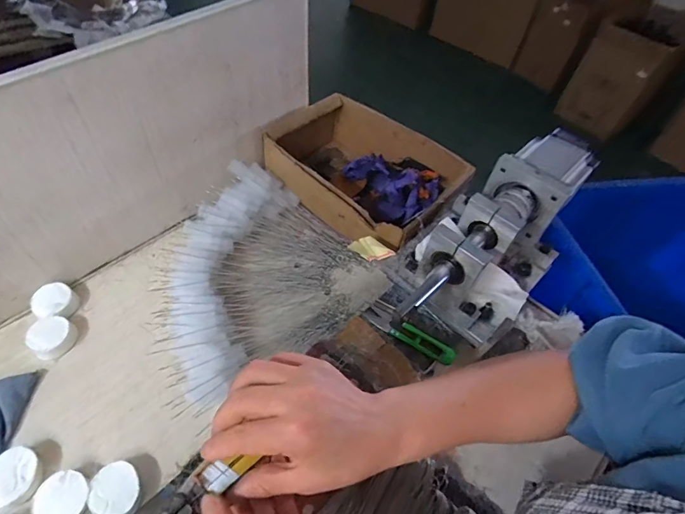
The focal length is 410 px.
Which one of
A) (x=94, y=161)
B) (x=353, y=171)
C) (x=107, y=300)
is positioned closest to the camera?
(x=94, y=161)

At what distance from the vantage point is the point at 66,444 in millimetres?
412

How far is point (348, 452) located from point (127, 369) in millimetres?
328

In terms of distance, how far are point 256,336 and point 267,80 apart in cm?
37.5

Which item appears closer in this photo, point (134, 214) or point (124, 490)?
point (124, 490)

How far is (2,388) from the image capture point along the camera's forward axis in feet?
1.381

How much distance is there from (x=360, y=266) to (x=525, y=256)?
8.50 inches

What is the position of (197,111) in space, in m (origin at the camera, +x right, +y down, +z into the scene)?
(-0.197, -0.197, 0.534)

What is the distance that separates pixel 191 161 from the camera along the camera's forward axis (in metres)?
0.575

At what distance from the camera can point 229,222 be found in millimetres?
563

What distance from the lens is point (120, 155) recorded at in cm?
48.6

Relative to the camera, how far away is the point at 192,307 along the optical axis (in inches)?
18.50

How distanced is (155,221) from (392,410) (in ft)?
1.502

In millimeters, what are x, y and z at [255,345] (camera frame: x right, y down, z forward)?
(-106, 107, 480)

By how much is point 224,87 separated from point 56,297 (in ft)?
1.166

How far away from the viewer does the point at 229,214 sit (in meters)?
0.564

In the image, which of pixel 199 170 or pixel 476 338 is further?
pixel 199 170

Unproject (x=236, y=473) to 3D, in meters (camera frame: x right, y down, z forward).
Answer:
(-0.076, 0.154, 0.284)

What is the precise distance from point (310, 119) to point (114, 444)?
55.7cm

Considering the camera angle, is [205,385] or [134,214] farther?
[134,214]

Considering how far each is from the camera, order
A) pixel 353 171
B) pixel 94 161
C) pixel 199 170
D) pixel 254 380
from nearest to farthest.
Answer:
pixel 254 380
pixel 94 161
pixel 199 170
pixel 353 171

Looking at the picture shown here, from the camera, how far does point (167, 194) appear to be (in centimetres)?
57.6

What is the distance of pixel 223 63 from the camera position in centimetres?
52.7
